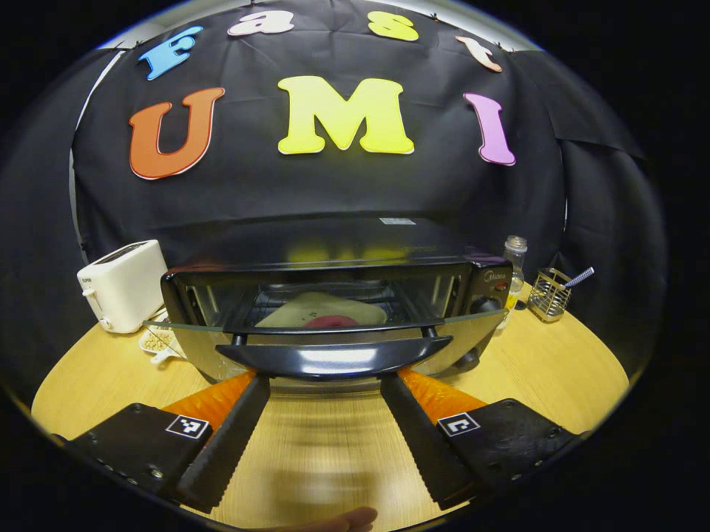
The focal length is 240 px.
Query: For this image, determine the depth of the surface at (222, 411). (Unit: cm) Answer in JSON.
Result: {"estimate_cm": 7.5}
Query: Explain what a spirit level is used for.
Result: A spirit level is used to check whether a surface is perfectly horizontal or vertical.
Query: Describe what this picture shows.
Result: A gripper with two dark jaws is in front of a black toaster oven with its door partly open, on a wooden table with a white toaster, while colorful letters spelling "Fast UMI" hang on a black cloth behind.
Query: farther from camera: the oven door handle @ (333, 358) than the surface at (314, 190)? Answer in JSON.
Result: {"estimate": false}
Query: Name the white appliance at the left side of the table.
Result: A toaster
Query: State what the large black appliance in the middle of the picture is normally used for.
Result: Baking or toasting food
